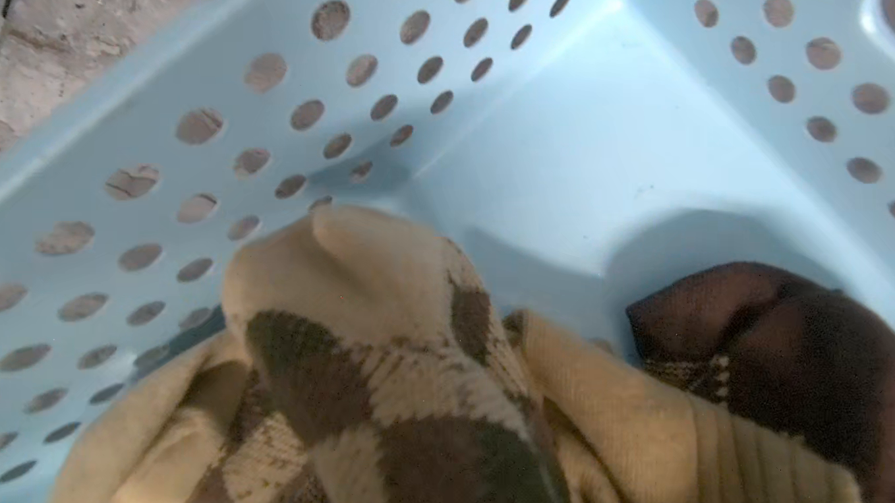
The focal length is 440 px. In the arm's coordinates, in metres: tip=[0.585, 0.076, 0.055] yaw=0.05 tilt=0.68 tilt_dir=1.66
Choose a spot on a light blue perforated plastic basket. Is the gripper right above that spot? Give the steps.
Light blue perforated plastic basket: pixel (548, 99)
Where the gripper would land: (491, 458)
Offset right in the picture ≈ 0.019 m
Offset up in the picture ≈ 0.104 m
Picture right, in the arm's axes = (cos(yaw), sin(yaw)) = (cos(0.05), sin(0.05)) = (0.999, 0.050)
Picture up, in the arm's axes = (-sin(yaw), cos(yaw)) = (-0.050, 0.999)
Move = offset right · picture right + offset up · picture up = 0.019 · (0.999, 0.050) + 0.104 · (-0.050, 0.999) = (0.014, 0.105) m
Goal = tip + move = (0.585, 0.076) + (0.014, 0.105) = (0.599, 0.181) m
Distance to move = √(0.014² + 0.105²) = 0.106 m
Lined up (within 0.02 m)? 0.106 ≥ 0.02, so no
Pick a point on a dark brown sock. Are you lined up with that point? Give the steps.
Dark brown sock: pixel (822, 366)
Where the gripper would land: (491, 458)
Offset right in the picture ≈ 0.071 m
Offset up in the picture ≈ 0.025 m
Picture right, in the arm's axes = (cos(yaw), sin(yaw)) = (cos(0.05), sin(0.05)) = (0.999, 0.050)
Picture up, in the arm's axes = (-sin(yaw), cos(yaw)) = (-0.050, 0.999)
Move = offset right · picture right + offset up · picture up = 0.071 · (0.999, 0.050) + 0.025 · (-0.050, 0.999) = (0.070, 0.029) m
Goal = tip + move = (0.585, 0.076) + (0.070, 0.029) = (0.655, 0.105) m
Distance to move = √(0.070² + 0.029²) = 0.076 m
Lined up (within 0.02 m)? 0.076 ≥ 0.02, so no
